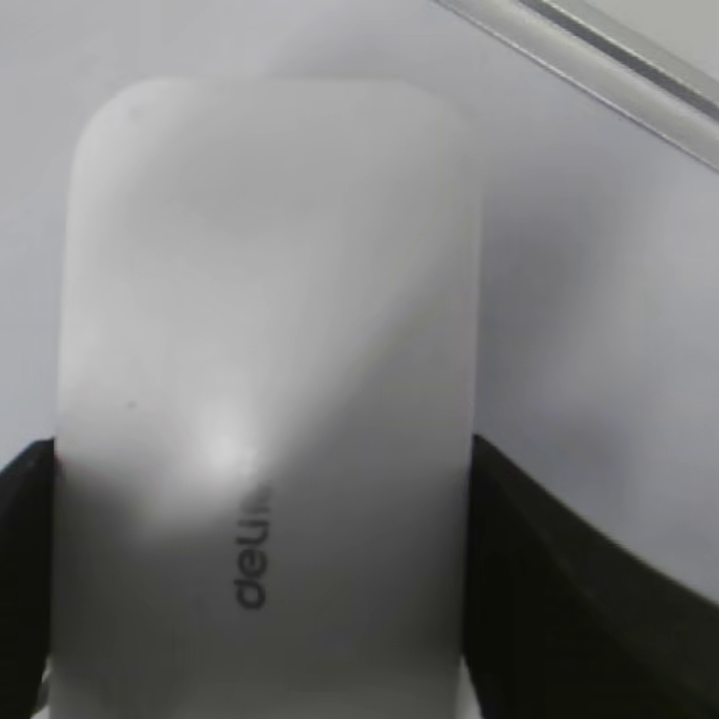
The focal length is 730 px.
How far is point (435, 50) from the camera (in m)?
0.20
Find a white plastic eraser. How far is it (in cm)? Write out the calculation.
Location: (268, 315)
Opposite edges: (60, 395), (470, 408)
Size in the image = sqrt((470 - 60)**2 + (408 - 395)**2) = 410 px
True size ~ 5.7 cm
Depth = focal length * true size / size in the image = 730 * 5.7 / 410 = 10.1 cm
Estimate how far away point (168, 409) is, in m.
0.10
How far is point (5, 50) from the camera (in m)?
0.20
